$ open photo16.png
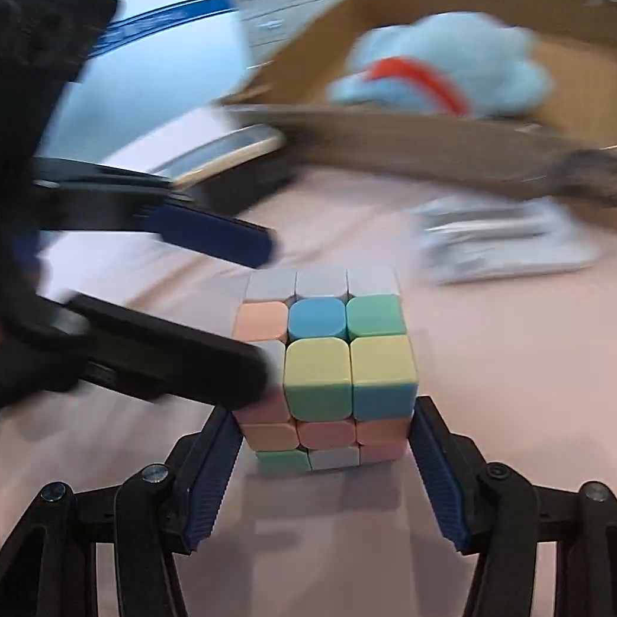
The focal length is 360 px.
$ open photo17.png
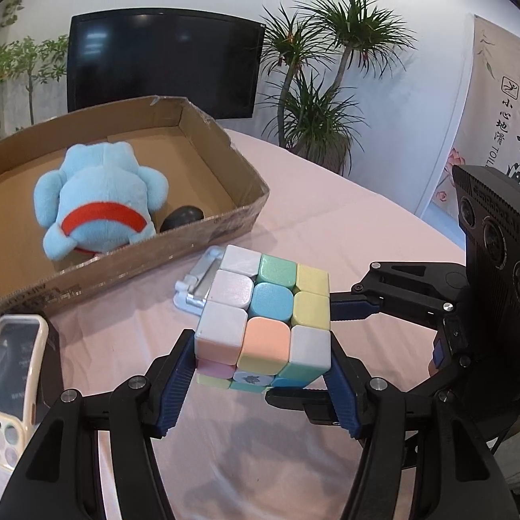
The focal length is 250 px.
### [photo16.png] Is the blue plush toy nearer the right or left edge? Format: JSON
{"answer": "right"}

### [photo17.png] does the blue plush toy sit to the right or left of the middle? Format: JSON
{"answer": "left"}

